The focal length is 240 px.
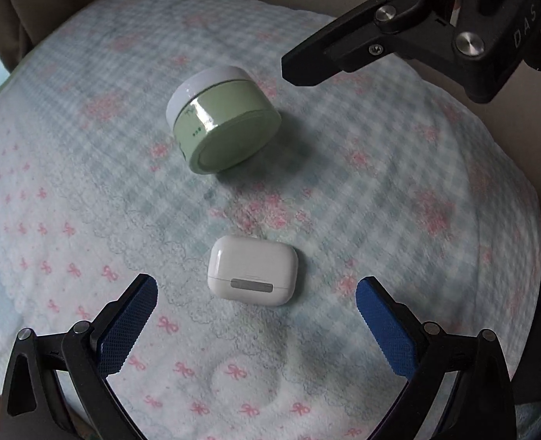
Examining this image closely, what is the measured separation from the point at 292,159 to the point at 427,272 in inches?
5.74

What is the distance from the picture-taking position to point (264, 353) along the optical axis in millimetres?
152

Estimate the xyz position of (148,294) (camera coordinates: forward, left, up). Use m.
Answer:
(0.100, 0.058, -0.036)

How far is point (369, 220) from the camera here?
173 millimetres

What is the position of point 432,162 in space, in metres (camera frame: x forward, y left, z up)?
(0.187, -0.158, 0.053)

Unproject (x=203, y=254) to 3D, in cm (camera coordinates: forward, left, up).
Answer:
(16.2, 4.6, -2.5)

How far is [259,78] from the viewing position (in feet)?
0.631

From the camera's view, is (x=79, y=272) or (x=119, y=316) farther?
(x=79, y=272)

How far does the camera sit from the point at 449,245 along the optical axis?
0.552ft

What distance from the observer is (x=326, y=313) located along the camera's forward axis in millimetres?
159

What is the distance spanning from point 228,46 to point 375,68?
0.536ft

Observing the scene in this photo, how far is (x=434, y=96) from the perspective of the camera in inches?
8.16

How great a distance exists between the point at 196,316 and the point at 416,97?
11.75 inches

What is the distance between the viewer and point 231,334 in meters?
0.153

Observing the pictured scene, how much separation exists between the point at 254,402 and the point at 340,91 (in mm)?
274

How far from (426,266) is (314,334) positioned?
0.349 ft

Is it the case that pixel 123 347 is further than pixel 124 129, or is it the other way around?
pixel 124 129

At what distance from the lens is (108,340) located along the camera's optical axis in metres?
0.062

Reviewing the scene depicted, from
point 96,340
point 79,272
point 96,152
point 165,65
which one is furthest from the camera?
point 165,65

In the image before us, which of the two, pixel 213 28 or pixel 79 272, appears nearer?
pixel 79 272

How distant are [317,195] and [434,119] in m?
0.169

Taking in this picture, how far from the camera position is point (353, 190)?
17.7 cm

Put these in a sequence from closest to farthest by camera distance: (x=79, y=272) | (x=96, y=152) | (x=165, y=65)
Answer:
1. (x=79, y=272)
2. (x=96, y=152)
3. (x=165, y=65)
